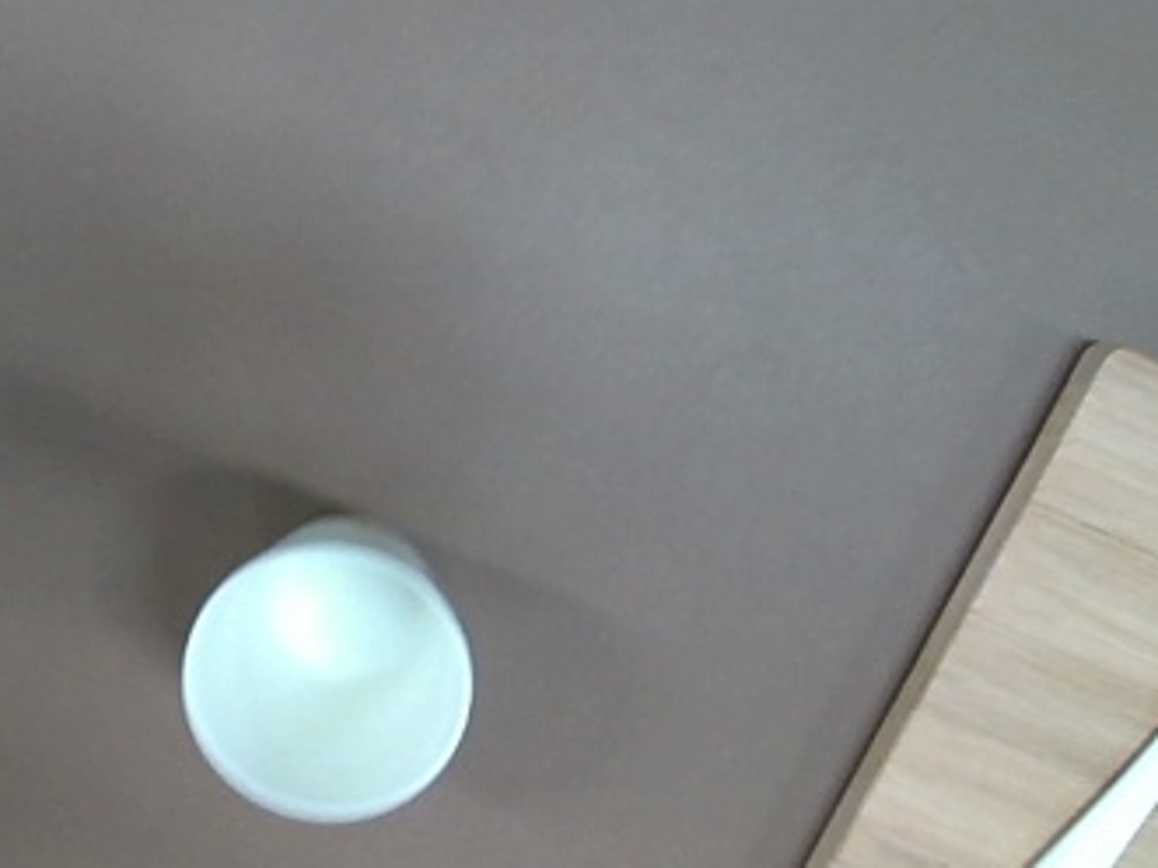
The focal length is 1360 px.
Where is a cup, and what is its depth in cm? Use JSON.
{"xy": [323, 663], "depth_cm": 43.9}
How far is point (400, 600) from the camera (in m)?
0.426
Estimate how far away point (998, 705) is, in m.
0.425
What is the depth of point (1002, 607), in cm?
41.8
